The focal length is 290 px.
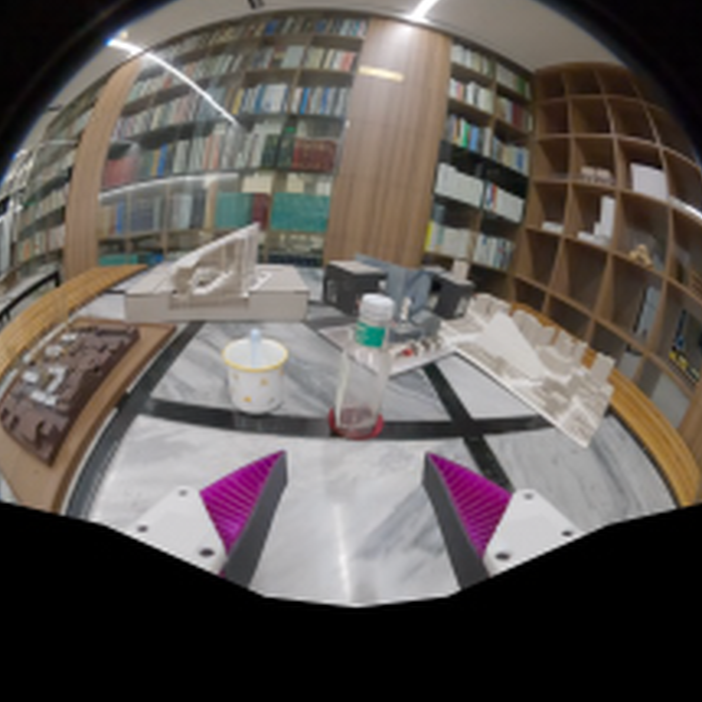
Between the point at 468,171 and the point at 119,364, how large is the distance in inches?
153.00

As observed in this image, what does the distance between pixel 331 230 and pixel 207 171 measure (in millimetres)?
1126

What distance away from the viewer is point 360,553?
9.98 inches

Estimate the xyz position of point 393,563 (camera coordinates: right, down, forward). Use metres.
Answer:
(0.045, 0.232, 0.244)

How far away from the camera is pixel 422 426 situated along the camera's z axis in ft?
1.529

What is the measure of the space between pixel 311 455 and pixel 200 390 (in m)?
0.238

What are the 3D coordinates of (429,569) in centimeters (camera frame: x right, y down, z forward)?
(8.5, 24.3, 23.6)

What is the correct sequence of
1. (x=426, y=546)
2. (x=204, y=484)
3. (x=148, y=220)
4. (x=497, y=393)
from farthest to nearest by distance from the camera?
1. (x=148, y=220)
2. (x=497, y=393)
3. (x=204, y=484)
4. (x=426, y=546)

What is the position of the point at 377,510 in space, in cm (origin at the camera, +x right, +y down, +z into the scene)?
(3.1, 19.5, 30.9)

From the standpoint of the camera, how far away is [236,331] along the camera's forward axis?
26.68 inches

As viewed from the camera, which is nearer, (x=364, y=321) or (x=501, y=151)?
(x=364, y=321)

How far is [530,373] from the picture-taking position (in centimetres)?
67.5

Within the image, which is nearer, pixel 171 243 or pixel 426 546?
pixel 426 546

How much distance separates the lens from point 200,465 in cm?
31.9

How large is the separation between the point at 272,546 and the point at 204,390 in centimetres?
30.8

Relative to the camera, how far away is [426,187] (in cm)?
189.8

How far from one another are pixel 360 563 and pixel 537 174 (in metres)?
2.985

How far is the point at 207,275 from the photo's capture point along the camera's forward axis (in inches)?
28.81

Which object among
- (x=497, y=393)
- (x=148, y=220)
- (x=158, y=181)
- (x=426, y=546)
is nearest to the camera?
(x=426, y=546)

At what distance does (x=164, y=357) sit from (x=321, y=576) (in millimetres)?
520

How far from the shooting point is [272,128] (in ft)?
5.225

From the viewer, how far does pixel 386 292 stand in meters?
0.640

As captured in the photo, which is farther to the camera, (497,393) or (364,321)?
(497,393)
